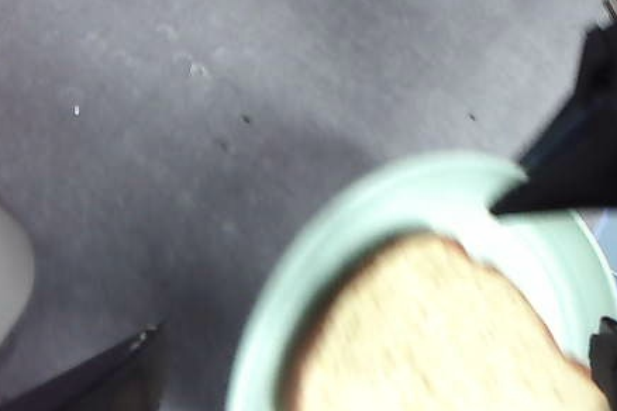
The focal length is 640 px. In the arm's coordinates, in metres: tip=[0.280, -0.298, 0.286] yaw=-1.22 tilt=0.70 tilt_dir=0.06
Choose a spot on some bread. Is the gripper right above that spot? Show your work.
Bread: at (445, 407)
Going straight down, the gripper lands at: (323, 369)
Gap right in the picture ≈ 0.043 m
Gap up in the picture ≈ -0.013 m
Picture right, in the arm's axes = (cos(yaw), sin(yaw)) = (cos(-1.22), sin(-1.22)) = (0.344, -0.939)
Picture up, in the arm's axes = (-sin(yaw), cos(yaw)) = (0.939, 0.344)
Move = gap right × picture right + gap up × picture up = 0.043 × (0.344, -0.939) + (-0.013) × (0.939, 0.344) = (0.003, -0.045) m
Goal = tip + move = (0.280, -0.298) + (0.003, -0.045) = (0.283, -0.343) m
Distance to move = √(0.003² + (-0.045)²) = 0.045 m
Lined up (within 0.02 m)? 0.045 ≥ 0.02, so no
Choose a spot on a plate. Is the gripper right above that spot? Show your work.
Plate: at (261, 394)
Going straight down, the gripper lands at: (323, 369)
Gap right in the picture ≈ -0.020 m
Gap up in the picture ≈ -0.009 m
Picture right, in the arm's axes = (cos(yaw), sin(yaw)) = (cos(-1.22), sin(-1.22)) = (0.344, -0.939)
Picture up, in the arm's axes = (-sin(yaw), cos(yaw)) = (0.939, 0.344)
Move = gap right × picture right + gap up × picture up = -0.020 × (0.344, -0.939) + (-0.009) × (0.939, 0.344) = (-0.015, 0.016) m
Goal = tip + move = (0.280, -0.298) + (-0.015, 0.016) = (0.265, -0.282) m
Distance to move = √((-0.015)² + 0.016²) = 0.022 m
Lined up (within 0.02 m)? 0.022 ≥ 0.02, so no
